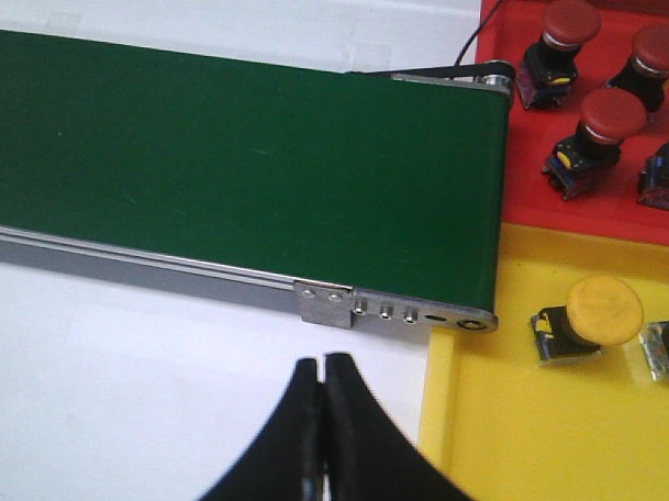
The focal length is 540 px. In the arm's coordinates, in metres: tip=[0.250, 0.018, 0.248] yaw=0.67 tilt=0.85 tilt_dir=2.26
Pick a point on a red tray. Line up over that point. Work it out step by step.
Red tray: at (610, 211)
Going straight down, the gripper lands at: (344, 490)
Error right in the picture ≈ 0.194 m
Error up in the picture ≈ 0.178 m
Picture right, in the arm's axes = (cos(yaw), sin(yaw)) = (cos(0.67), sin(0.67)) = (0.784, 0.621)
Picture up, in the arm's axes = (-sin(yaw), cos(yaw)) = (-0.621, 0.784)
Move = error right × picture right + error up × picture up = 0.194 × (0.784, 0.621) + 0.178 × (-0.621, 0.784) = (0.042, 0.260) m
Goal = tip + move = (0.250, 0.018) + (0.042, 0.260) = (0.292, 0.278) m
Length of the move = √(0.042² + 0.260²) = 0.263 m
Lined up before moving (within 0.02 m)? 0.263 ≥ 0.02, so no
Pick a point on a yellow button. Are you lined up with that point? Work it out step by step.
Yellow button: at (604, 310)
Going straight down, the gripper lands at: (344, 490)
Error right in the picture ≈ 0.138 m
Error up in the picture ≈ 0.077 m
Picture right, in the arm's axes = (cos(yaw), sin(yaw)) = (cos(0.67), sin(0.67)) = (0.784, 0.621)
Picture up, in the arm's axes = (-sin(yaw), cos(yaw)) = (-0.621, 0.784)
Move = error right × picture right + error up × picture up = 0.138 × (0.784, 0.621) + 0.077 × (-0.621, 0.784) = (0.060, 0.146) m
Goal = tip + move = (0.250, 0.018) + (0.060, 0.146) = (0.310, 0.164) m
Length of the move = √(0.060² + 0.146²) = 0.158 m
Lined up (within 0.02 m)? 0.158 ≥ 0.02, so no
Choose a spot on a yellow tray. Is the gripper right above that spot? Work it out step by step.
Yellow tray: at (556, 445)
Going straight down, the gripper lands at: (344, 490)
Error right in the picture ≈ 0.128 m
Error up in the picture ≈ 0.023 m
Picture right, in the arm's axes = (cos(yaw), sin(yaw)) = (cos(0.67), sin(0.67)) = (0.784, 0.621)
Picture up, in the arm's axes = (-sin(yaw), cos(yaw)) = (-0.621, 0.784)
Move = error right × picture right + error up × picture up = 0.128 × (0.784, 0.621) + 0.023 × (-0.621, 0.784) = (0.086, 0.098) m
Goal = tip + move = (0.250, 0.018) + (0.086, 0.098) = (0.336, 0.116) m
Length of the move = √(0.086² + 0.098²) = 0.130 m
Lined up (within 0.02 m)? 0.130 ≥ 0.02, so no
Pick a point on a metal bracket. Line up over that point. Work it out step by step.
Metal bracket: at (324, 302)
Going straight down, the gripper lands at: (344, 490)
Error right in the picture ≈ -0.007 m
Error up in the picture ≈ 0.097 m
Picture right, in the arm's axes = (cos(yaw), sin(yaw)) = (cos(0.67), sin(0.67)) = (0.784, 0.621)
Picture up, in the arm's axes = (-sin(yaw), cos(yaw)) = (-0.621, 0.784)
Move = error right × picture right + error up × picture up = -0.007 × (0.784, 0.621) + 0.097 × (-0.621, 0.784) = (-0.066, 0.072) m
Goal = tip + move = (0.250, 0.018) + (-0.066, 0.072) = (0.184, 0.090) m
Length of the move = √((-0.066)² + 0.072²) = 0.098 m
Lined up before moving (within 0.02 m)? 0.098 ≥ 0.02, so no
